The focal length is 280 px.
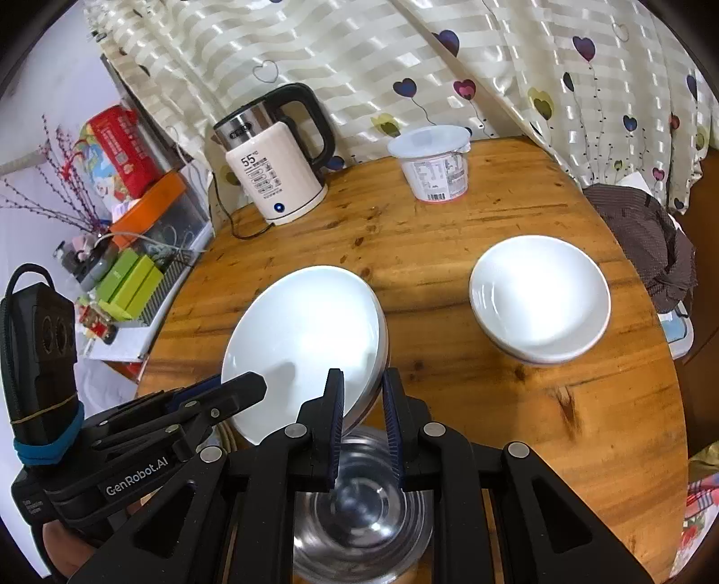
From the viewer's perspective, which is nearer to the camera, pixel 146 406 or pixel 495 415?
pixel 146 406

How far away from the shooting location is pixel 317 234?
0.431 metres

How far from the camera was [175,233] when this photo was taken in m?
0.647

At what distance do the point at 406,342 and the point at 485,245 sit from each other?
148 mm

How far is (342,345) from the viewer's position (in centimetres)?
17.4

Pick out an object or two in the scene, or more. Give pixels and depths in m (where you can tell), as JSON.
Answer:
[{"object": "steel bowl", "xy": [360, 511], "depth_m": 0.172}, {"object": "heart-patterned curtain", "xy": [450, 55]}]

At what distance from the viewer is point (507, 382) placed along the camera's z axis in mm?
195

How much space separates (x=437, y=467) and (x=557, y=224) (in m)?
0.329

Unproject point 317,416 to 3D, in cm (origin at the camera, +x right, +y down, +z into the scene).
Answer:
(-1.4, 3.8, 8.8)

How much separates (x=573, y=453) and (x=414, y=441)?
0.169 metres

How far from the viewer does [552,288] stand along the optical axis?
0.626ft

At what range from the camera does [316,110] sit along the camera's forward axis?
0.384 meters

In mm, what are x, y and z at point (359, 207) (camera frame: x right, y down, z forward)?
(0, -161, 437)

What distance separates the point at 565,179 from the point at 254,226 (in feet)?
1.990

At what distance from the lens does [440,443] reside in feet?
0.236

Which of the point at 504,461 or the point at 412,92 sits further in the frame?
the point at 412,92

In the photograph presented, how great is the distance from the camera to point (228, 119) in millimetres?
347

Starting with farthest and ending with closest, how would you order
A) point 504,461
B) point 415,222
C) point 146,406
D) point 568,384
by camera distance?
point 415,222 → point 568,384 → point 146,406 → point 504,461
